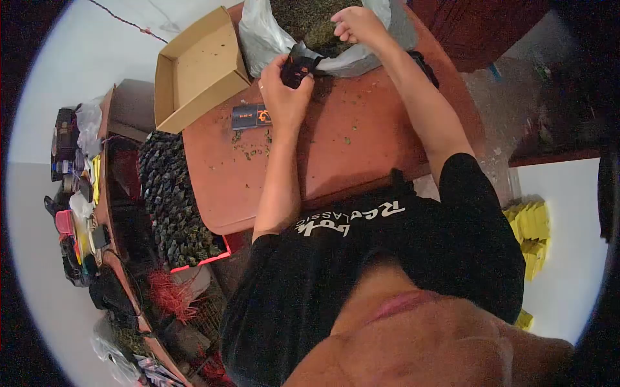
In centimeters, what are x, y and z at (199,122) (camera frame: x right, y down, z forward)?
(-29.6, -18.6, 44.6)

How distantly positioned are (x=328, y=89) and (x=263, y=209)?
28.5cm

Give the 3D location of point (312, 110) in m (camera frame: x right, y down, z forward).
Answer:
(0.003, -0.173, 0.396)

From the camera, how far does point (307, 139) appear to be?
15.78 inches

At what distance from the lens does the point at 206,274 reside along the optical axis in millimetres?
1028

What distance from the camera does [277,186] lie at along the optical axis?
352 millimetres

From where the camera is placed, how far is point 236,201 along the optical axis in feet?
1.45

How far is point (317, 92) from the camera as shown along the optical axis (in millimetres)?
389

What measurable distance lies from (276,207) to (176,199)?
1.412ft

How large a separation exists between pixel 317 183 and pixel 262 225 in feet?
0.45

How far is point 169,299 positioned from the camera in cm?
72.5

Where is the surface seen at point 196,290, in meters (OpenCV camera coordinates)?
(-0.653, 0.559, 0.893)

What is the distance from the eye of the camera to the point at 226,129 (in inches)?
16.89

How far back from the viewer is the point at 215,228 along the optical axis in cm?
47.7

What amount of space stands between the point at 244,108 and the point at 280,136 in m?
0.18

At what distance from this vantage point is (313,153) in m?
0.40

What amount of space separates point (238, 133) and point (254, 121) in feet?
0.16
